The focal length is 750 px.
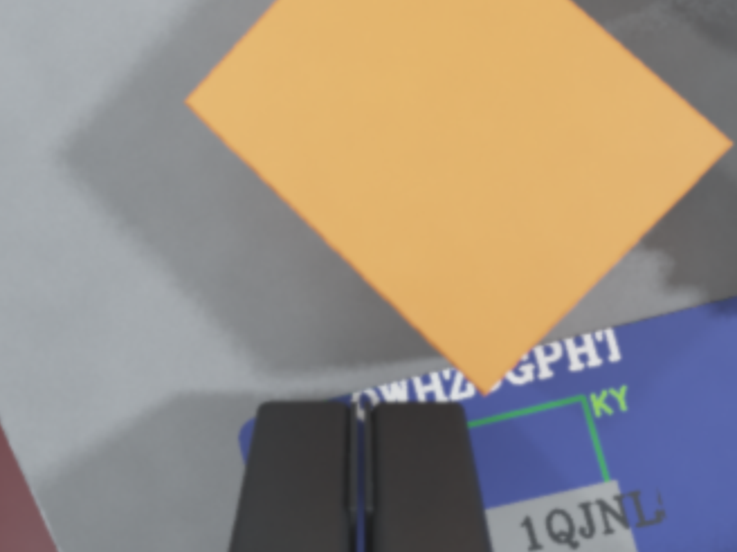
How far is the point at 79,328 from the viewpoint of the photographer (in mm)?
120

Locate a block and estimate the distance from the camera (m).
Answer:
[455, 126], 0.082 m

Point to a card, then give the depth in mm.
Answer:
(672,517), 110 mm

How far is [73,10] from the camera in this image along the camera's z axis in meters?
0.117

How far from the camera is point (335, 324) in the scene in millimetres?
115

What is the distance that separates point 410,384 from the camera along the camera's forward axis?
4.46 inches

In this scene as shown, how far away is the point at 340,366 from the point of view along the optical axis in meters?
0.115

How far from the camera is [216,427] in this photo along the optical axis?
11.9 cm

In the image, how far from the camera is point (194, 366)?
0.118 meters

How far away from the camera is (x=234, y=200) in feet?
0.380
